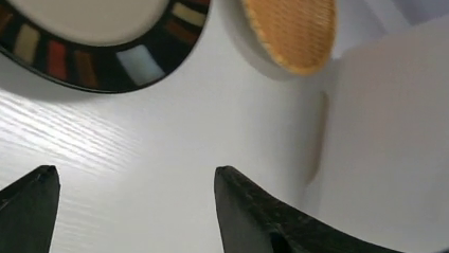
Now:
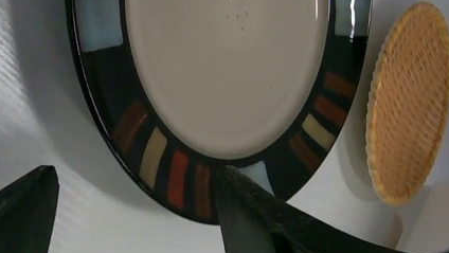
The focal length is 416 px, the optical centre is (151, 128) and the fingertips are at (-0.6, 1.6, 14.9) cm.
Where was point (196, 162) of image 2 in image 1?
[74, 48]
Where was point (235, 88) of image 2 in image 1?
out of view
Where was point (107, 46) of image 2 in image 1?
out of view
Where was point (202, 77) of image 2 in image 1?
out of view
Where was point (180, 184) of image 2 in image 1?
[61, 64]
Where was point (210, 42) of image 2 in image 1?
out of view
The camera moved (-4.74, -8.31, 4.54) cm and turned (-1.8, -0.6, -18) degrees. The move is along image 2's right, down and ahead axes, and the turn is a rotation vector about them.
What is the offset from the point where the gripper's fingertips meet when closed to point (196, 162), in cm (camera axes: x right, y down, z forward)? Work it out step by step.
Match in image 1: (74, 48)
Lens distortion: small
Without the rotation = (74, 48) rotated by (1.8, 0.6, 18) degrees = (109, 15)
Shift in y = 15 - 162 = -147 px
Pixels from centre = 15 - 128 = -113 px
Depth = (focal length * move down - pixels from centre * move ahead) / shift = (416 * (-8.31) - (-113) * 4.54) / (-147) = (-3456.96 - (-513.02)) / (-147) = -2943.94 / (-147) = 20.0 cm
Right of the camera = (x - centre x) * depth / focal length = (196 - 151) * 20.0 / 416 = 2.2 cm
Down from the camera = (y - centre y) * depth / focal length = (162 - 128) * 20.0 / 416 = 1.6 cm
From the fingertips = (right, down, depth) - fingertips = (2.2, 1.6, 20.0) - (-0.6, 1.6, 14.9) = (2.8, 0.0, 5.1) cm
Between the fingers? no
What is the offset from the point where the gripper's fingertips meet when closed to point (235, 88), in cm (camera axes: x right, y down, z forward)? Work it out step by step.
Match in image 1: out of view, so can't triangulate
Depth by eye: about 22.2 cm
Right of the camera = (x - centre x) * depth / focal length = (235 - 151) * 22.2 / 416 = 4.5 cm
Down from the camera = (y - centre y) * depth / focal length = (88 - 128) * 22.2 / 416 = -2.1 cm
From the fingertips = (right, down, depth) - fingertips = (4.5, -2.1, 22.2) - (-0.6, 1.6, 14.9) = (5.1, -3.7, 7.3) cm
Between the fingers? no
